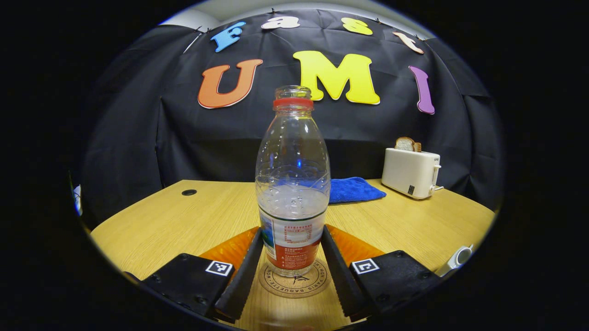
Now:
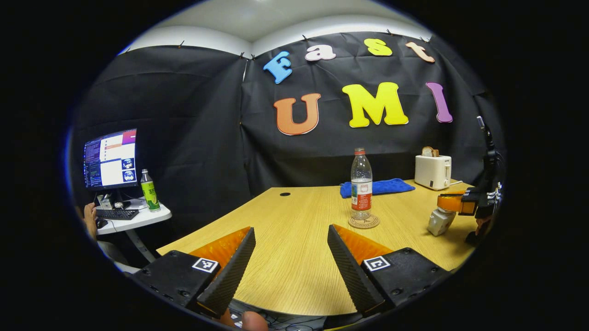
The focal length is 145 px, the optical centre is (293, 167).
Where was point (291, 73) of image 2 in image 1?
[237, 41]
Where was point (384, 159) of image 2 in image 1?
[340, 148]
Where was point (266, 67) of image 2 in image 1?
[214, 37]
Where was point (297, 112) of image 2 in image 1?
[226, 81]
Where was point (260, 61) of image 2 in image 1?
[212, 33]
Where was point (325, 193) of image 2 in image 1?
[244, 194]
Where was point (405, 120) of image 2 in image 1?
[375, 100]
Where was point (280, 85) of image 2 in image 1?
[220, 54]
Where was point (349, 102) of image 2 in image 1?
[300, 69]
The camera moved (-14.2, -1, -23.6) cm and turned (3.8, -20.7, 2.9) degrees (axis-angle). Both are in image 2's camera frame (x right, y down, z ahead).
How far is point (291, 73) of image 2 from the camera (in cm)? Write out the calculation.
In image 1: (237, 41)
Lens distortion: too large to triangulate
Estimated depth ~ 81.7 cm
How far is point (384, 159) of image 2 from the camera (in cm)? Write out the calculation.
In image 1: (340, 148)
Lens distortion: too large to triangulate
Estimated depth ~ 63.8 cm
